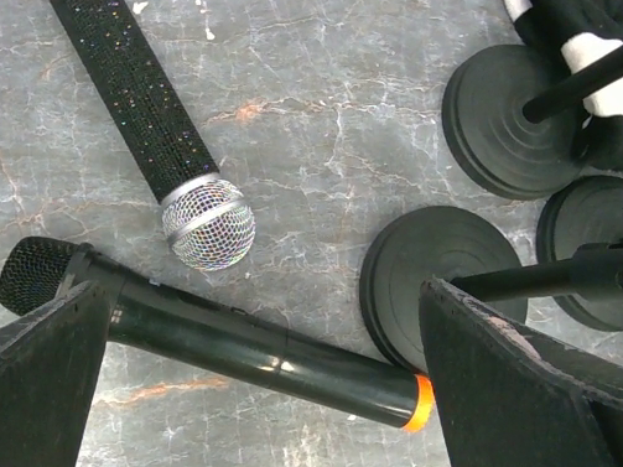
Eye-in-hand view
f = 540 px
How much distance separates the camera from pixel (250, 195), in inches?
~13.1 in
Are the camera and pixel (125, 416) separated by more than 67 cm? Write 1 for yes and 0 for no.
0
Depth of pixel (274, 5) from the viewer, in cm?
~35.7 cm
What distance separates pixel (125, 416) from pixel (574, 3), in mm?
~396 mm
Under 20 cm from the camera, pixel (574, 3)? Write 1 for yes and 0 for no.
0
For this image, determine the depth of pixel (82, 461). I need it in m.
~0.282 m
